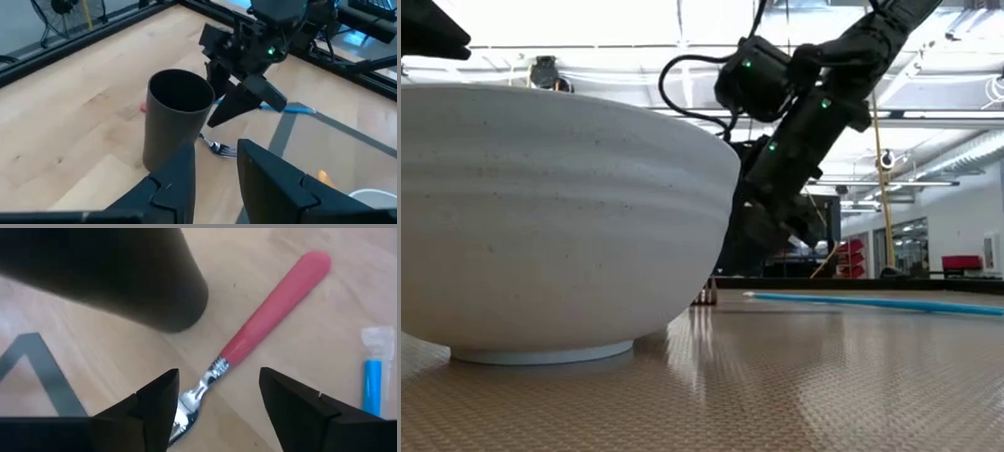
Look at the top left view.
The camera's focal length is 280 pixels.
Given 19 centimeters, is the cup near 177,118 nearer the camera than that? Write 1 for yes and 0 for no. 0
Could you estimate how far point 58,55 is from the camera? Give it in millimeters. around 499 millimeters
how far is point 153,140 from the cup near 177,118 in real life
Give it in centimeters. around 5.7 centimeters
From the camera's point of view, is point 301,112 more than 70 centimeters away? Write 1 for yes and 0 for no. 0
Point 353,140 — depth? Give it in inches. around 21.3 inches
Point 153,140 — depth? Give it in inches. around 13.2 inches
